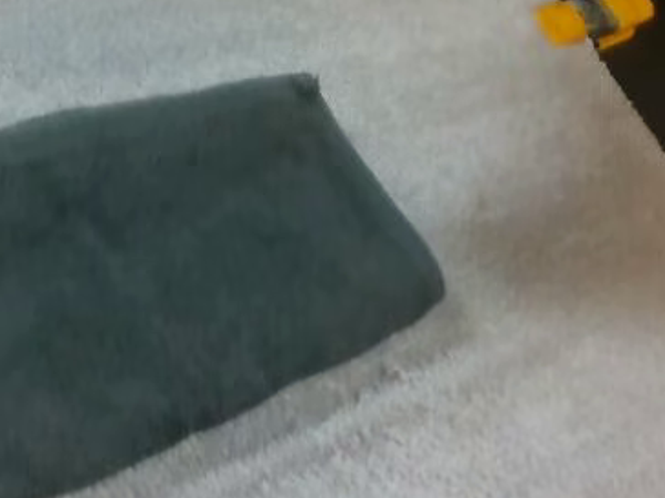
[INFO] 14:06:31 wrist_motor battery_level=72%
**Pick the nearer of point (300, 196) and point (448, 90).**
point (300, 196)

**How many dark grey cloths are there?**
Just one

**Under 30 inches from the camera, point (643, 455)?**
yes

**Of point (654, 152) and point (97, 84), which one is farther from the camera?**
point (654, 152)

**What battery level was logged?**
The logged battery level was 72%.

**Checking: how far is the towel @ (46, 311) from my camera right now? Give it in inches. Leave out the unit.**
13.9

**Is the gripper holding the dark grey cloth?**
No, it isn't

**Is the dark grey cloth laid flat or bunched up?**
It is laid flat in a neat shape.

